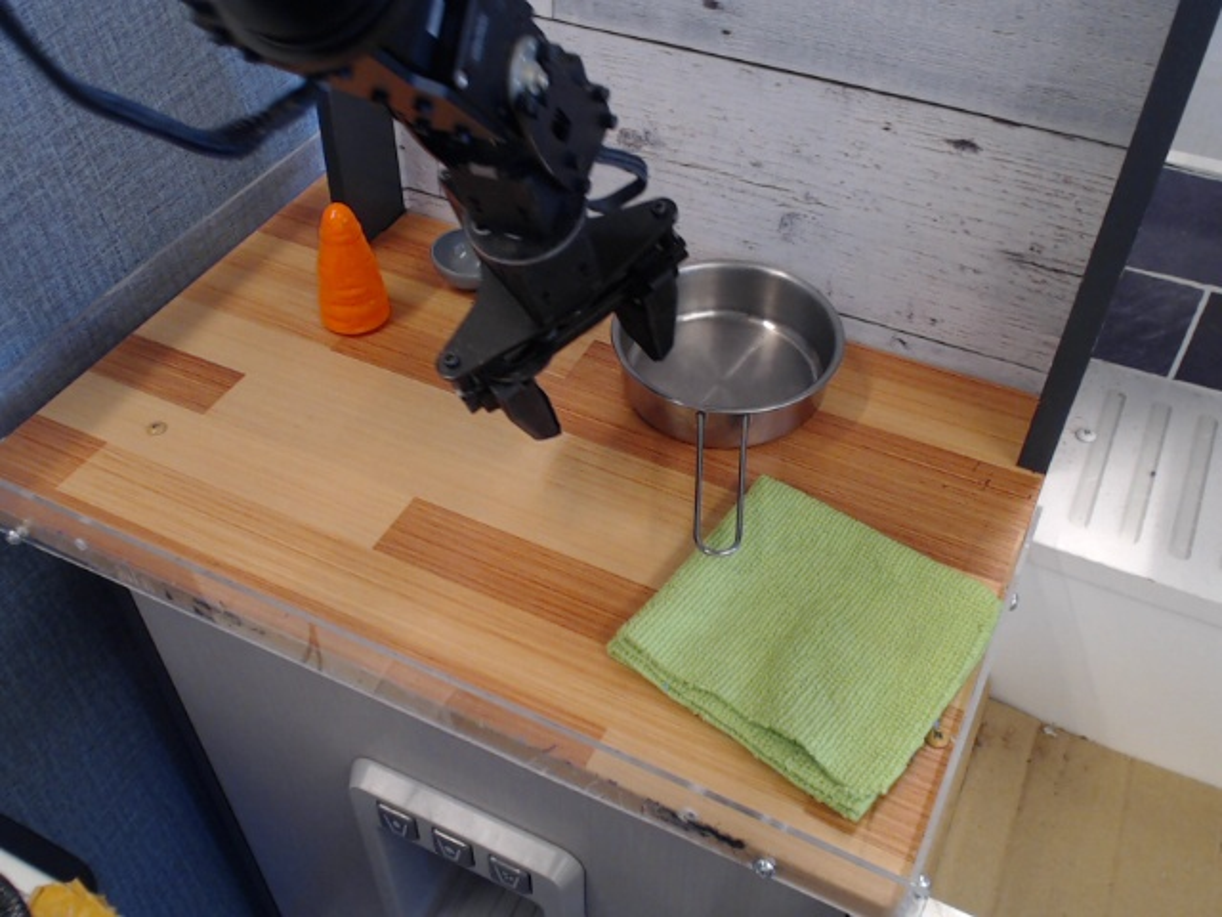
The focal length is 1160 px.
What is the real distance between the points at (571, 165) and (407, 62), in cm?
8.5
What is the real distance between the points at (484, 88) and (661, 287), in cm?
15.3
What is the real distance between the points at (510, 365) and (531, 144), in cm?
11.6
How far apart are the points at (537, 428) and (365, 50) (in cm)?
22.0
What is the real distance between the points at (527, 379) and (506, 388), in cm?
0.9
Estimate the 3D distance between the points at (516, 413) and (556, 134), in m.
0.127
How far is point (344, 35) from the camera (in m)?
0.234
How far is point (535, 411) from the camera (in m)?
0.434
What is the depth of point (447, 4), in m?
0.275
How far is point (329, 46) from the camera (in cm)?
23.9
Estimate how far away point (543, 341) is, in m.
0.422
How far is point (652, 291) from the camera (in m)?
0.424
